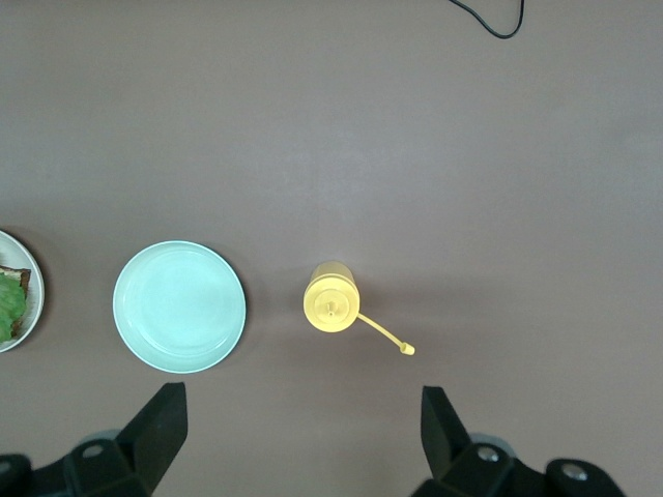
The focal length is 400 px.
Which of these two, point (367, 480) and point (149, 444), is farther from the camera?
point (367, 480)

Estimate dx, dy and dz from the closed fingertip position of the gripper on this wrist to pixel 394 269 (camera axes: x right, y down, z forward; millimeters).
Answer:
(100, -31, 430)

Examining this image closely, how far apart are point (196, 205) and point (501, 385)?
0.534 meters

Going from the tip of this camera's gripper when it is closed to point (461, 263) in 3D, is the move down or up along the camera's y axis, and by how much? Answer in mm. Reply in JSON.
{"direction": "up", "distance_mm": 40}

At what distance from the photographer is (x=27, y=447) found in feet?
2.103

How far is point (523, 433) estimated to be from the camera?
0.608 metres

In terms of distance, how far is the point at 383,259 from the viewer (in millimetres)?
593

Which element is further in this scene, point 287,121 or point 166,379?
point 166,379

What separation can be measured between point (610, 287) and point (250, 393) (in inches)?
22.21

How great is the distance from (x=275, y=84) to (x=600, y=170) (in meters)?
0.485

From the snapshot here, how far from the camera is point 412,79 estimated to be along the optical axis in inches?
22.49

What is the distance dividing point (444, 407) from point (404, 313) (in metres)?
0.474

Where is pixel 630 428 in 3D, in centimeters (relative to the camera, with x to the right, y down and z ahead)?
(44.8, 27.0, 60.1)

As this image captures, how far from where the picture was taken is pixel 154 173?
0.597 m

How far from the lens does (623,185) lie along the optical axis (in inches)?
22.53

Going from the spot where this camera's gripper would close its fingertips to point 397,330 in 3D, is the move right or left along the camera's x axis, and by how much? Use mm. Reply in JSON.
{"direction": "right", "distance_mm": 106}

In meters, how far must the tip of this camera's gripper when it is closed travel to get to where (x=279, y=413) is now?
0.502

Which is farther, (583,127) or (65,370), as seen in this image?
(65,370)

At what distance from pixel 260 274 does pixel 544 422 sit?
487 millimetres

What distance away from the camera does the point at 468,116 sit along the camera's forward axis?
0.573 meters

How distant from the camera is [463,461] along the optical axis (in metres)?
0.104

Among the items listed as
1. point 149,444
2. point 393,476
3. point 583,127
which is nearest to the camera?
point 149,444

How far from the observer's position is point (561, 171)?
0.574m

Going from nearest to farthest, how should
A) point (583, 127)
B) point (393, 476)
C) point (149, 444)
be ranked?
point (149, 444)
point (583, 127)
point (393, 476)

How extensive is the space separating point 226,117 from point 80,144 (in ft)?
0.744

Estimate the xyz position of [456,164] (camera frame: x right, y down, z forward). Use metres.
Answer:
(0.177, -0.125, 0.579)

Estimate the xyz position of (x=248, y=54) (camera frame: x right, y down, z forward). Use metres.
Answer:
(-0.124, -0.284, 0.577)
